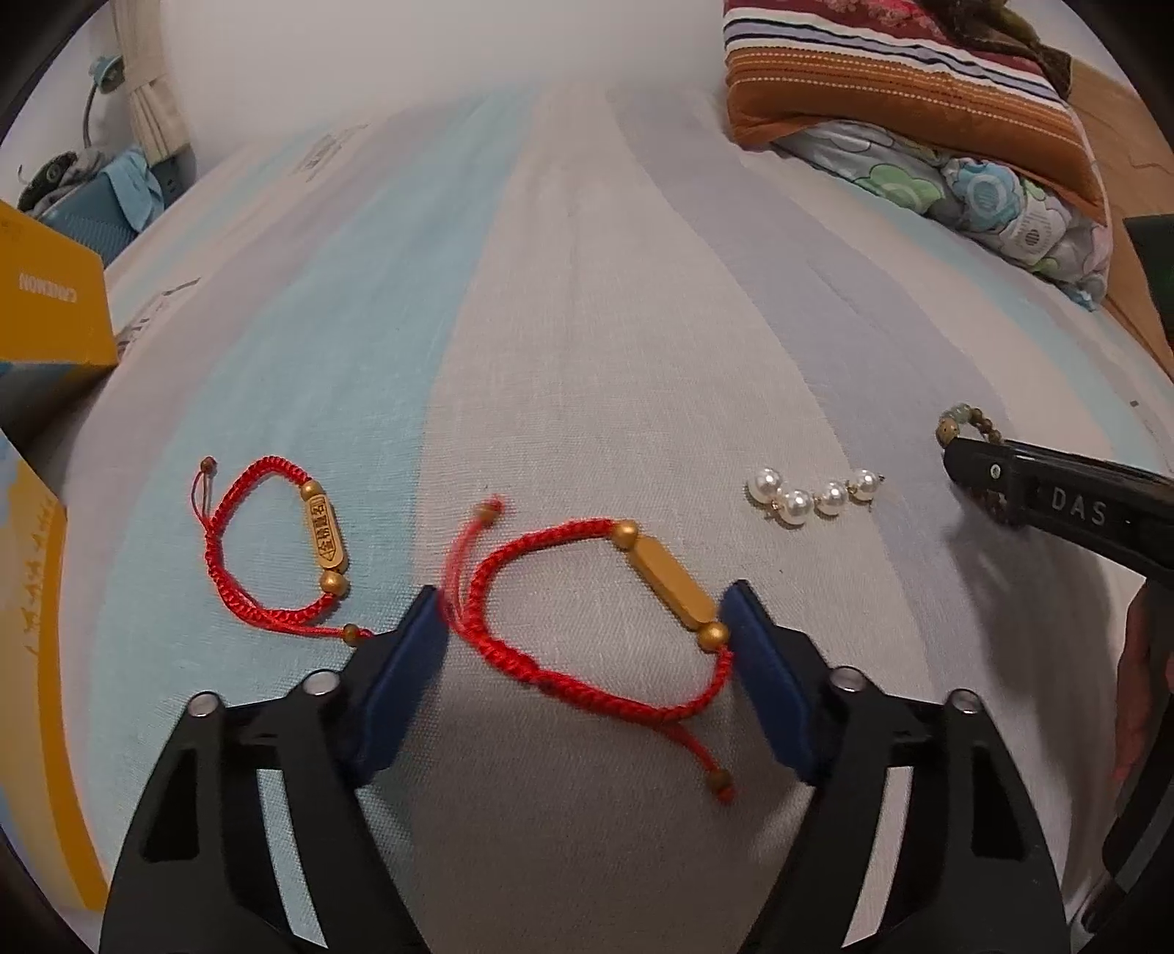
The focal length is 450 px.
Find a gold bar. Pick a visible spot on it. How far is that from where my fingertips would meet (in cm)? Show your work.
Where the fingertips would meet: at (583, 599), depth ~ 13.1 cm
Gold bar: at (658, 568), depth ~ 11.6 cm
Ahead = object depth - fingertip depth = 11.6 - 13.1 = -1.5 cm
Right of the fingertips ~ 2.0 cm
Down from the fingertips ~ -1.2 cm
Distance = sqrt(ahead**2 + right**2 + down**2) = sqrt((-1.5)**2 + 2.0**2 + (-1.2)**2) = 2.8 cm
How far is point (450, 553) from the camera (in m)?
0.123
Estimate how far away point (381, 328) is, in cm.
20.0
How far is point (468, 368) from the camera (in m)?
0.176
